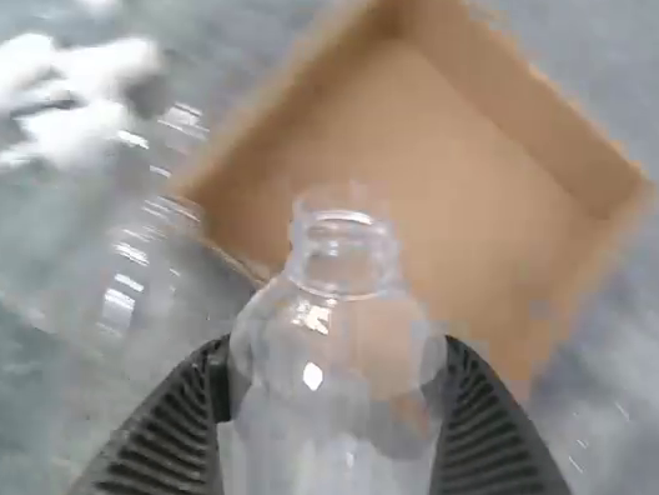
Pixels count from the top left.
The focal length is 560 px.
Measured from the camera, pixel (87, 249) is 265 mm away.
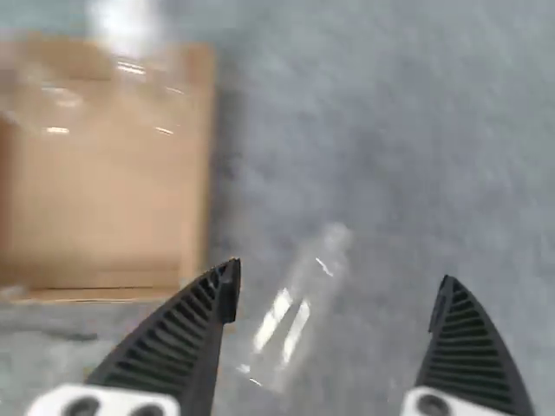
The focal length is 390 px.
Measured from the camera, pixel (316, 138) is 286 mm away.
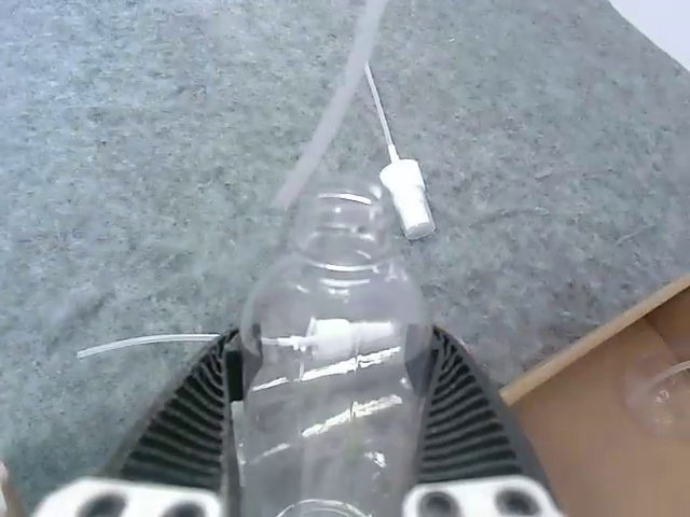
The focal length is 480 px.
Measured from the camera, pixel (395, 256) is 268 mm away.
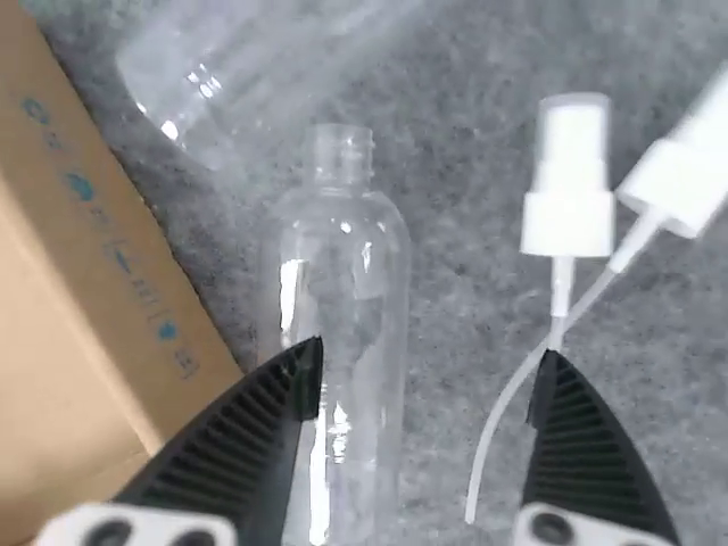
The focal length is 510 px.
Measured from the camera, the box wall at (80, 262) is 124 mm away.
